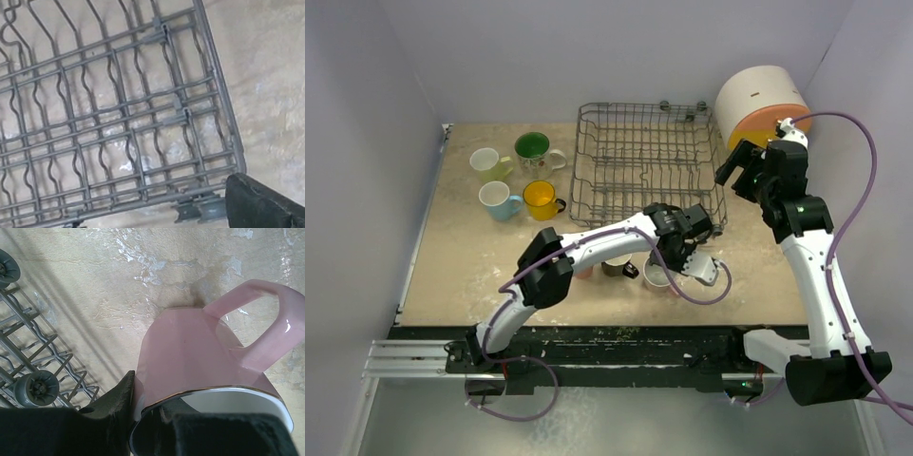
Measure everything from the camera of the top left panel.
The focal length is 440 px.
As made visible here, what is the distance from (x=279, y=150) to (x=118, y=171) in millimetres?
154

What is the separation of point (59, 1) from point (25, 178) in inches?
7.74

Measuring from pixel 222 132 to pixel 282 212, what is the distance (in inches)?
12.17

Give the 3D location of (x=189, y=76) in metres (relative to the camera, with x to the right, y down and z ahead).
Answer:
(0.034, -0.035, 0.428)

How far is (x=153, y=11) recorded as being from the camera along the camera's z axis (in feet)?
1.454

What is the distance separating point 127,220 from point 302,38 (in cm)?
23.6

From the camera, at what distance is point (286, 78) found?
0.408 metres

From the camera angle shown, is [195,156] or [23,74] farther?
[23,74]

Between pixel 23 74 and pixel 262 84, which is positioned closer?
pixel 262 84

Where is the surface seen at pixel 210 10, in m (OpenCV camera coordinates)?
(0.054, -0.100, 0.434)

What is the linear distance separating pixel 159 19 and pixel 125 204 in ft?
0.603

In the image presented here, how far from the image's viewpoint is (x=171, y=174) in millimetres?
421

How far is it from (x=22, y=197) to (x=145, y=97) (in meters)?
0.173

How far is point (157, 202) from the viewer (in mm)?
389

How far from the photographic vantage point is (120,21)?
1.489ft

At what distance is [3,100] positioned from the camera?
47.7 centimetres

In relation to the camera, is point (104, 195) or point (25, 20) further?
point (25, 20)

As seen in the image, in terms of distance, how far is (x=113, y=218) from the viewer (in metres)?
0.431

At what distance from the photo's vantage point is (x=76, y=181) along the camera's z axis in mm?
444

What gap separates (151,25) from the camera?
44.1 cm

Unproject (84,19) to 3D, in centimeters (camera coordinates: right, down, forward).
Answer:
(-7.3, -10.1, 46.5)
